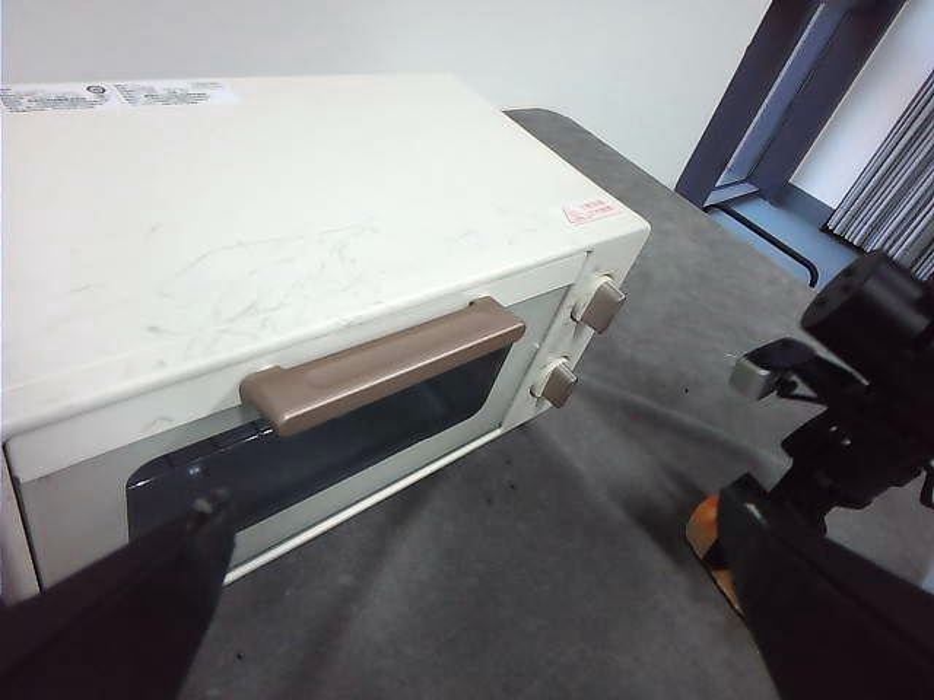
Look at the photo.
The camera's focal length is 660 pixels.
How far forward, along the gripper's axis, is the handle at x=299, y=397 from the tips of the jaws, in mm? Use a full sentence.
The forward offset of the handle at x=299, y=397 from the gripper's fingertips along the tool axis is 119mm.
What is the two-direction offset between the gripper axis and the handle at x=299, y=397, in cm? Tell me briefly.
It's 6.7cm to the left and 3.1cm down.
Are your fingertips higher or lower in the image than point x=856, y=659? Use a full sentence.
The fingertips are higher in the image.
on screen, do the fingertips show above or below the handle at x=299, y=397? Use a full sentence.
The fingertips appear below the handle at x=299, y=397 in the shot.
